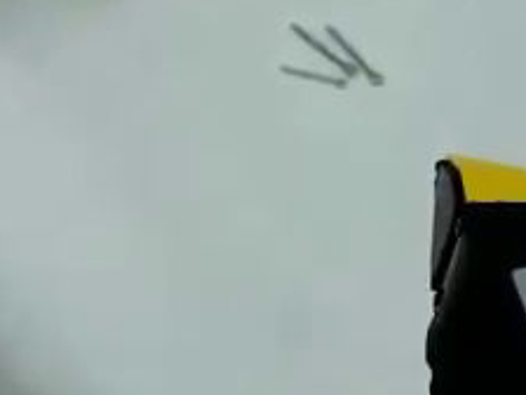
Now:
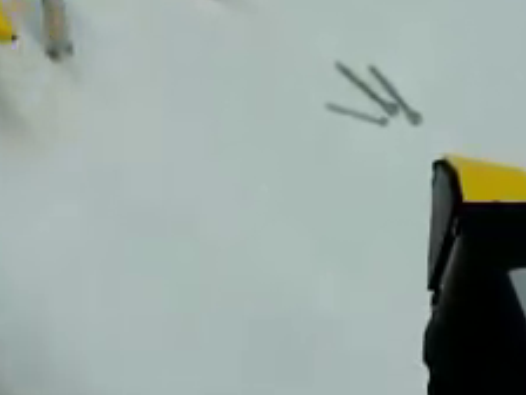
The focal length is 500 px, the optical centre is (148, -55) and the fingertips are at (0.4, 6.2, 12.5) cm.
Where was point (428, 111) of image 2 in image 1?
[390, 71]
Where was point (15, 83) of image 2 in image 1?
out of view
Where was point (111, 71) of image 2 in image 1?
[68, 44]
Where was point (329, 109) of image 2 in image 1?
[285, 72]
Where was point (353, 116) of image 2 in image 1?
[309, 78]
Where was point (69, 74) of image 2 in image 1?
[26, 49]
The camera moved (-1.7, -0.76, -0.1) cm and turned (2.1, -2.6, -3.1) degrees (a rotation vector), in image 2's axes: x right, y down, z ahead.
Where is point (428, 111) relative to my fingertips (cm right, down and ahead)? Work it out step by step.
In image 1: (390, 71)
Lens distortion: too large to triangulate
Depth ~ 25.8 cm
Right of the camera ~ 17.1 cm
Down from the camera ~ 10.1 cm
Offset = (right, down, depth) - fingertips = (17.1, 10.1, 25.8) - (0.4, 6.2, 12.5) = (16.7, 3.9, 13.3) cm
Between the fingers? no
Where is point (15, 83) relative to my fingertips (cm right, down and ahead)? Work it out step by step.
In image 1: out of view, so can't triangulate
Depth ~ 27.9 cm
Right of the camera ~ -7.8 cm
Down from the camera ~ 8.1 cm
Offset = (right, down, depth) - fingertips = (-7.8, 8.1, 27.9) - (0.4, 6.2, 12.5) = (-8.2, 1.9, 15.4) cm
Between the fingers? no
